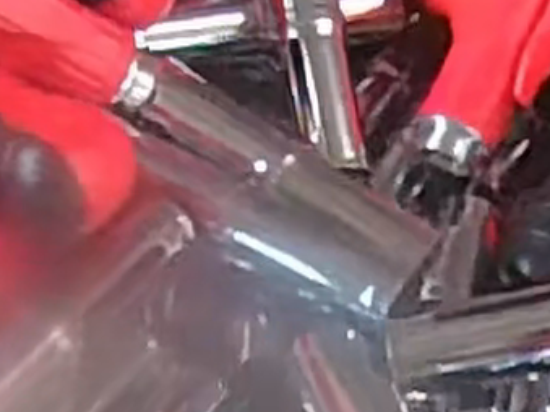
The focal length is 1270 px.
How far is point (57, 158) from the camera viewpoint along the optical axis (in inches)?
14.82

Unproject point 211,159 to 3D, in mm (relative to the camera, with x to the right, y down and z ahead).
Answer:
(-22, -16, 442)

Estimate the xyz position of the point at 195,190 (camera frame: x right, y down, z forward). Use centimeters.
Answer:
(-2.7, -0.5, 42.5)

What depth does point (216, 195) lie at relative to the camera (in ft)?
1.406

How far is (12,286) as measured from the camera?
0.387 m

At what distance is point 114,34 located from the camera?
1.468ft

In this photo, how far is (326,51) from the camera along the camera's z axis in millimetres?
485

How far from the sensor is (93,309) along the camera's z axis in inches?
15.81

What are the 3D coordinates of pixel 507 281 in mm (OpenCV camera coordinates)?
(82, 26, 447)

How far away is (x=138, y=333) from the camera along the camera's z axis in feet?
1.344

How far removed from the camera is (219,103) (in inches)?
18.49

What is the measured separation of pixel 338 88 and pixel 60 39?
10.9 cm

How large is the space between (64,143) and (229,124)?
0.092 m

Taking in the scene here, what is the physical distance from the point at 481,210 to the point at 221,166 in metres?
0.105

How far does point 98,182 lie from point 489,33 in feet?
0.578

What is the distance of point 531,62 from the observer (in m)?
0.480
